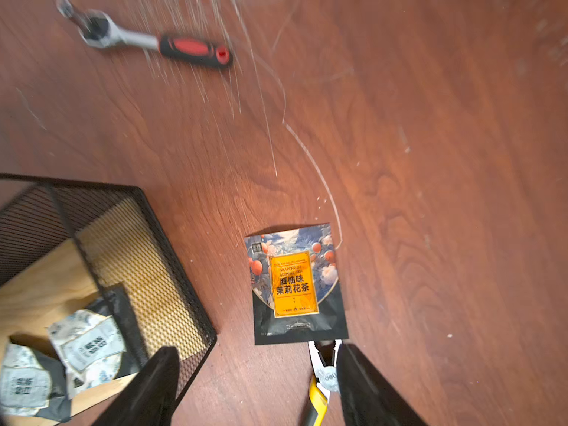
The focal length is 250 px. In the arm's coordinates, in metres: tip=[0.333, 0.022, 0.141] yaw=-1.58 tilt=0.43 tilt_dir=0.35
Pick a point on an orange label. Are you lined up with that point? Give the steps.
Orange label: pixel (294, 284)
Where the gripper would land: (286, 275)
Gap right in the picture ≈ 0.007 m
Gap up in the picture ≈ -0.006 m
Picture right, in the arm's axes = (cos(yaw), sin(yaw)) = (cos(-1.58), sin(-1.58)) = (-0.009, -1.000)
Picture up, in the arm's axes = (-sin(yaw), cos(yaw)) = (1.000, -0.009)
Move = gap right × picture right + gap up × picture up = 0.007 × (-0.009, -1.000) + (-0.006) × (1.000, -0.009) = (-0.006, -0.007) m
Goal = tip + move = (0.333, 0.022) + (-0.006, -0.007) = (0.327, 0.015) m
Length of the move = √((-0.006)² + (-0.007)²) = 0.009 m
Lined up (within 0.02 m)? 0.009 < 0.02, so yes
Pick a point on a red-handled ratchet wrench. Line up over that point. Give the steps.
Red-handled ratchet wrench: pixel (154, 39)
Where the gripper would land: (286, 275)
Gap right in the picture ≈ -0.120 m
Gap up in the picture ≈ 0.193 m
Picture right, in the arm's axes = (cos(yaw), sin(yaw)) = (cos(-1.58), sin(-1.58)) = (-0.009, -1.000)
Picture up, in the arm's axes = (-sin(yaw), cos(yaw)) = (1.000, -0.009)
Move = gap right × picture right + gap up × picture up = -0.120 × (-0.009, -1.000) + 0.193 × (1.000, -0.009) = (0.194, 0.118) m
Goal = tip + move = (0.333, 0.022) + (0.194, 0.118) = (0.527, 0.140) m
Length of the move = √(0.194² + 0.118²) = 0.227 m
Lined up already (within 0.02 m)? 0.227 ≥ 0.02, so no
